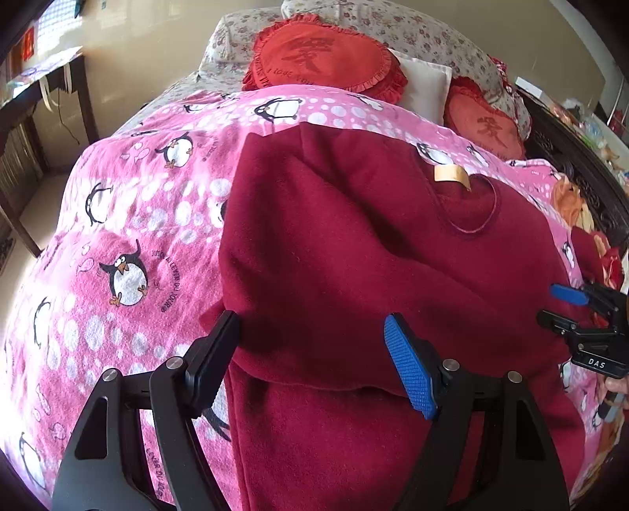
Tell me how far it is between the spot at pixel (x=356, y=300) and the tan neck label seen at (x=452, y=175).
0.164m.

Tell me how far it is between the white pillow seen at (x=425, y=87) and the pink penguin blanket seen at (x=138, y=216).
0.766m.

Tell me how far it is between the spot at pixel (x=294, y=85) and the spot at pixel (x=265, y=146).
0.189m.

Tell me how far it is between the spot at pixel (x=306, y=329) and the spot at pixel (x=300, y=340).
0.008m.

Tell me how far it is between the spot at pixel (x=495, y=230) and the spot at pixel (x=364, y=81).
0.484m.

